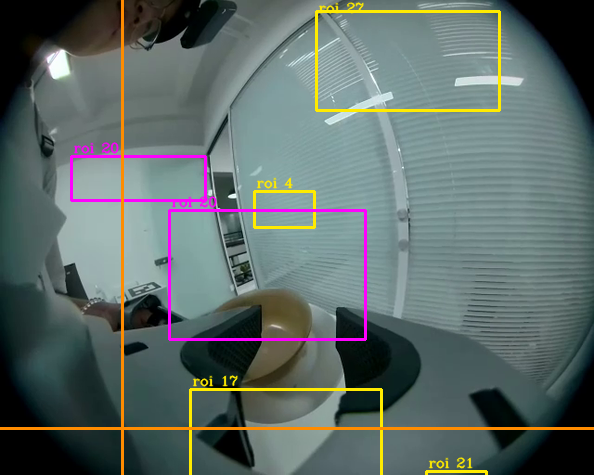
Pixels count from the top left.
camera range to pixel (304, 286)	81 centimetres
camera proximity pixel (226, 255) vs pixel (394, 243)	pixel (394, 243)
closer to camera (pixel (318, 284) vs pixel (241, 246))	pixel (318, 284)
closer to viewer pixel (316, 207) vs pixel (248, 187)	pixel (316, 207)
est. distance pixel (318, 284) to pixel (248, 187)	82 centimetres
